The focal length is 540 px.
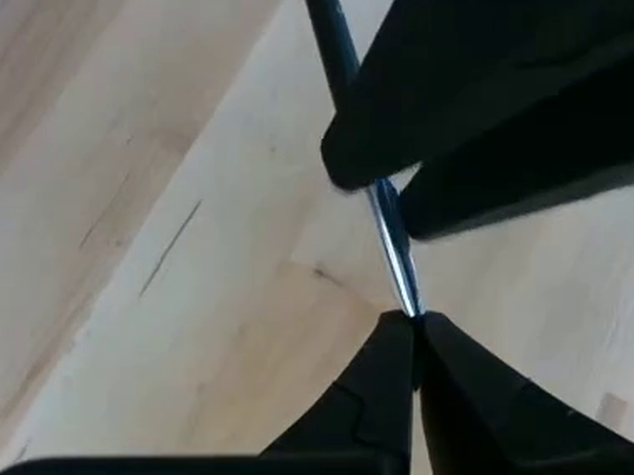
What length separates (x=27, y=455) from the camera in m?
0.167

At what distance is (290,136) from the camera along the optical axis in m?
0.191

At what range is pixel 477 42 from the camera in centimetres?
6.8

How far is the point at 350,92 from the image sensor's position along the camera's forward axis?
0.090m

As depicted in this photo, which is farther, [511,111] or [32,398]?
[32,398]

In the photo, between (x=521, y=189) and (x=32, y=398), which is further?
(x=32, y=398)

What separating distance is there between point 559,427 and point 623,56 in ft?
0.148

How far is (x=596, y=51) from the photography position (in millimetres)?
61

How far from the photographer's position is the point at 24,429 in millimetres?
168

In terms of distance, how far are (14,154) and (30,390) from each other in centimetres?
7.2

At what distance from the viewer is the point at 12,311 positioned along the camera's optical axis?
0.172 meters

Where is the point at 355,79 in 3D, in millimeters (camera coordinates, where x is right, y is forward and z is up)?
(7, 89, 26)

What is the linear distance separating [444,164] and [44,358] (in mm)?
134

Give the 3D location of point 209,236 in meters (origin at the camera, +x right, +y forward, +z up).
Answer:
(-0.034, 0.183, 0.000)

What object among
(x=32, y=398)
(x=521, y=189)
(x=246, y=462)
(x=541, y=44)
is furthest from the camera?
(x=32, y=398)

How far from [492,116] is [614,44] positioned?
17 mm

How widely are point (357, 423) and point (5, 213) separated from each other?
15.2cm

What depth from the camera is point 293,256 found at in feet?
0.609

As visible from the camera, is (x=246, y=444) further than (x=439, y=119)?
Yes

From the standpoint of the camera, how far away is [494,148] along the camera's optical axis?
0.105 meters

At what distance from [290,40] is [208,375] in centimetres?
11.8

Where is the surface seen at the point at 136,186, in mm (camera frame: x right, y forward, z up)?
(-57, 182, 16)

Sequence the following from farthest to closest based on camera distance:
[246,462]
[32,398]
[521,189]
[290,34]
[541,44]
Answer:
[290,34] > [32,398] > [521,189] > [541,44] > [246,462]
